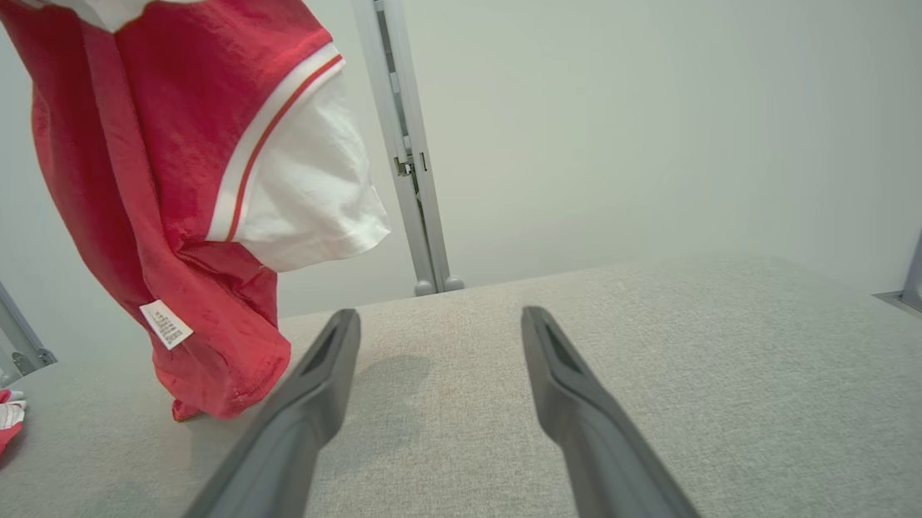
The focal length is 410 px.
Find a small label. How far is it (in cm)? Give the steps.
Location: (167, 323)
Edge pixels: (152, 303), (181, 342)
Size in pixels = √((181 − 152)² + (342 − 303)²) = 49 px
True size ≈ 2.7 cm
Distance = focal length × true size / size in pixels = 410 × 2.7 / 49 = 22.6 cm
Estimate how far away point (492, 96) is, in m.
0.721
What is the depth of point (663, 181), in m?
0.759
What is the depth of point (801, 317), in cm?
34.3
